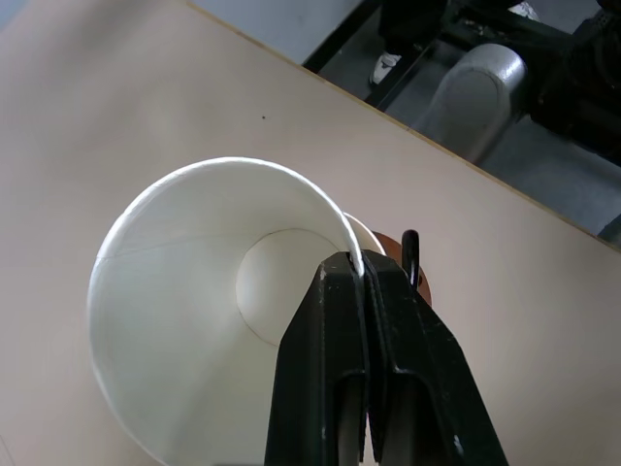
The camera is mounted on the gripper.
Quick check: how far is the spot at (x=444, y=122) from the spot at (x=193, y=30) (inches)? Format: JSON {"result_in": 10.8}
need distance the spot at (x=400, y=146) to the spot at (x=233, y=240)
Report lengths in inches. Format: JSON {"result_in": 7.0}
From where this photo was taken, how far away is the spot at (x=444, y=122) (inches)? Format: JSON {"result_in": 16.5}
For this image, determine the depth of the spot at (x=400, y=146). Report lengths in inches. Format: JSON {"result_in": 11.1}
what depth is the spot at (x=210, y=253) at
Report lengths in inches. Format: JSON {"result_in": 5.5}
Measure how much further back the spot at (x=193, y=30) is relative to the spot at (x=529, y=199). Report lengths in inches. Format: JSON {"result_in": 4.2}
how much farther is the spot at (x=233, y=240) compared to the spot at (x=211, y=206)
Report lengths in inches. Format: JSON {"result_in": 1.6}
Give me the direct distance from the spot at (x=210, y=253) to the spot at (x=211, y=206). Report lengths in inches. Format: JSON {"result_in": 1.5}
